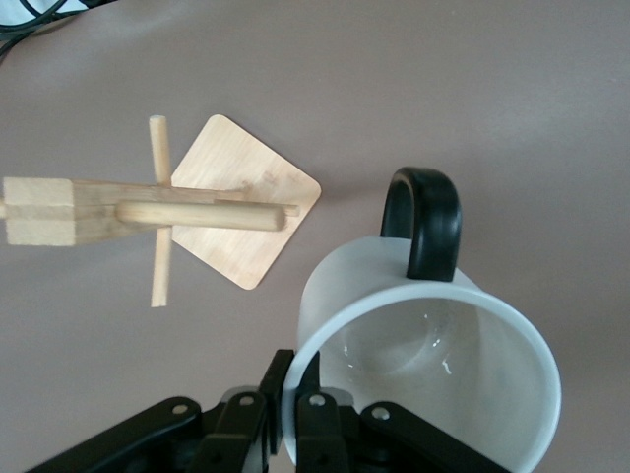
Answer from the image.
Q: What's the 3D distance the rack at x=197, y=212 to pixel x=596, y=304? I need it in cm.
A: 53.8
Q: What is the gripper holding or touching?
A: the rim of a white mug
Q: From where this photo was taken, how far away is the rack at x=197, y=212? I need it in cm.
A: 16.0
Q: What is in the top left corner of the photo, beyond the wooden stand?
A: dark cables
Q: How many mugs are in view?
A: There is one mug.
